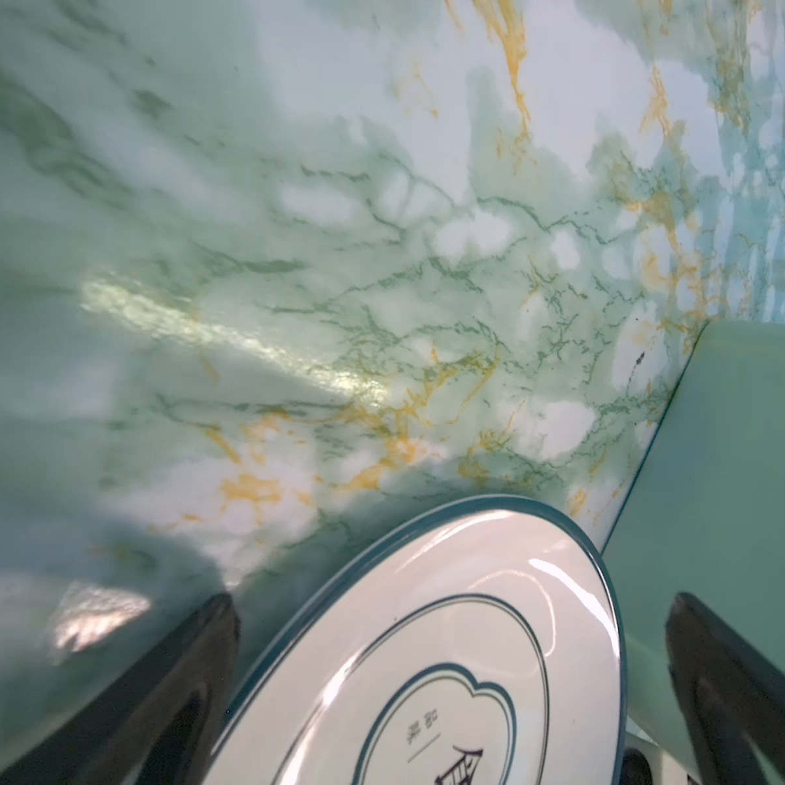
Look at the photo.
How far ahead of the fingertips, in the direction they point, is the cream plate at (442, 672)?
2.0 centimeters ahead.
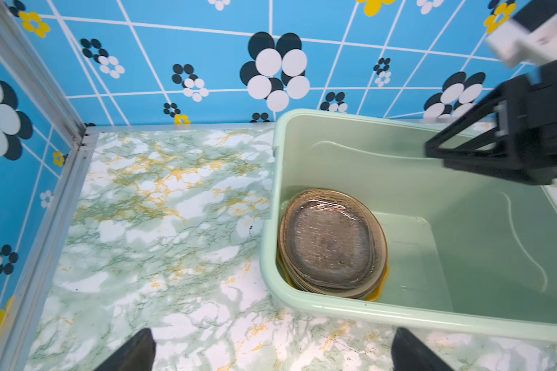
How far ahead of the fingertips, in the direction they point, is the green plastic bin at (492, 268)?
21.4 centimeters ahead.
